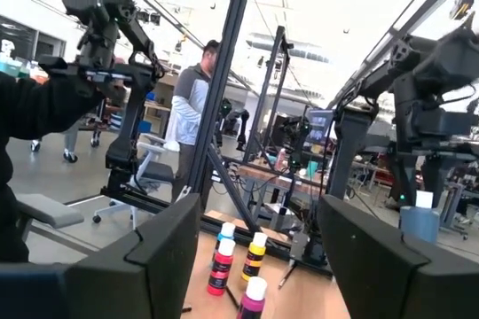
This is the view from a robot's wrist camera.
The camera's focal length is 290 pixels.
<question>What is the remaining forward travel for the fingers to reach the white cap at (257, 284) in inches?</question>
<answer>around 8.7 inches</answer>
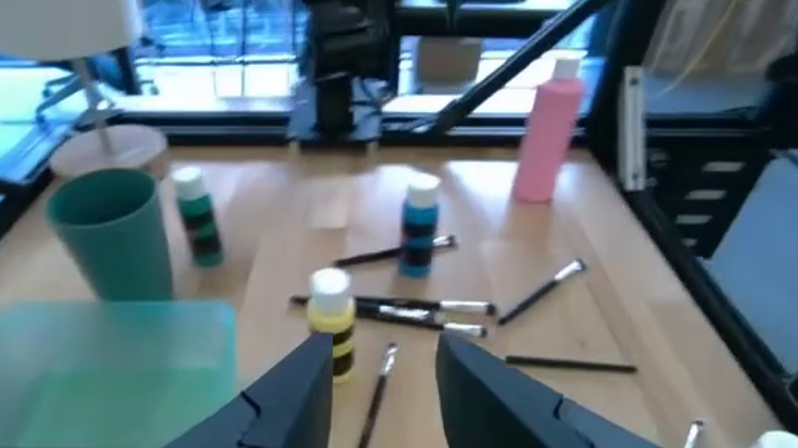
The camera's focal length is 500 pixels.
<question>What is the remaining forward travel for the fingers to reach the dark green cup in inches?</question>
<answer>around 12.2 inches</answer>
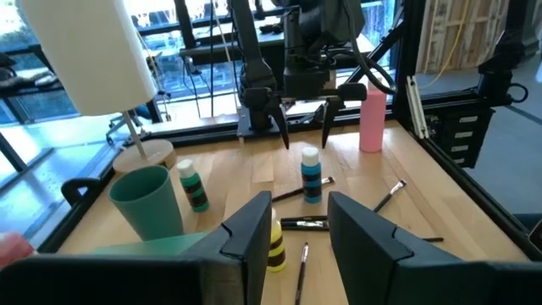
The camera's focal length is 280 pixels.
<question>What is the remaining forward travel for the fingers to reach the dark green cup in inches?</question>
<answer>around 8.9 inches</answer>
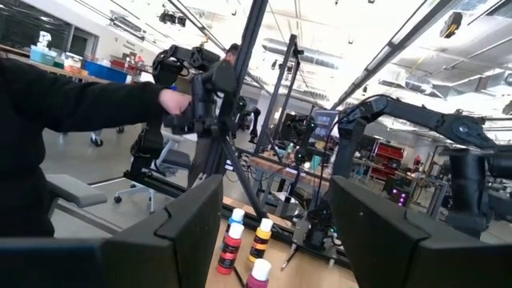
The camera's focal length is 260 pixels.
<question>What is the remaining forward travel for the fingers to reach the pink bottle in inches?</question>
<answer>around 8.2 inches</answer>
